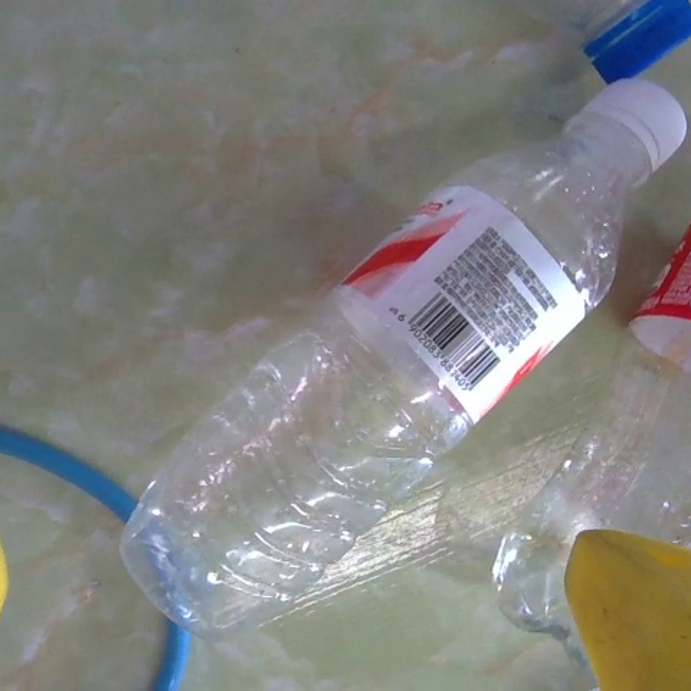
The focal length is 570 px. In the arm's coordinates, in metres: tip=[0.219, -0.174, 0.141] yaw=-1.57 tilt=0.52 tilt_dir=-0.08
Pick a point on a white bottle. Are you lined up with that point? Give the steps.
White bottle: pixel (343, 421)
Where the gripper would land: (274, 448)
Gap right in the image ≈ 0.020 m
Gap up in the image ≈ 0.008 m
Image right, in the arm's axes = (cos(yaw), sin(yaw)) = (cos(-1.57), sin(-1.57)) = (0.001, -1.000)
Image up, in the arm's axes = (-sin(yaw), cos(yaw)) = (1.000, 0.001)
Move = gap right × image right + gap up × image up = 0.020 × (0.001, -1.000) + 0.008 × (1.000, 0.001) = (0.008, -0.020) m
Target = tip + move = (0.219, -0.174) + (0.008, -0.020) = (0.227, -0.194) m
Distance to move = √(0.008² + (-0.020)²) = 0.022 m
Lined up (within 0.02 m)? 0.022 ≥ 0.02, so no
